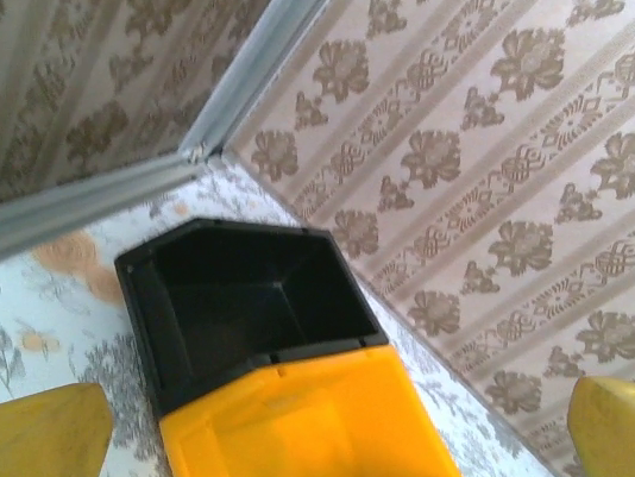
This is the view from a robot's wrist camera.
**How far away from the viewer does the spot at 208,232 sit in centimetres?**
About 34.1 centimetres from the camera.

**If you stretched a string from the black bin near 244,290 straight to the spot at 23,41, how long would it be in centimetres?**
About 25.1 centimetres apart.

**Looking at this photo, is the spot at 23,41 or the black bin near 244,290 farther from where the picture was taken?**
Farther: the black bin near 244,290

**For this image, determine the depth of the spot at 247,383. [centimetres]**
About 27.6 centimetres from the camera.

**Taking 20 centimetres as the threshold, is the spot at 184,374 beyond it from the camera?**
yep

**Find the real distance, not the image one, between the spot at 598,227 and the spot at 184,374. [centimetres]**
42.5 centimetres

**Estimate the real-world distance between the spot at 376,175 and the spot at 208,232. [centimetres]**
26.1 centimetres

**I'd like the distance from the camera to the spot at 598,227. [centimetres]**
The camera is 46.9 centimetres from the spot at 598,227.

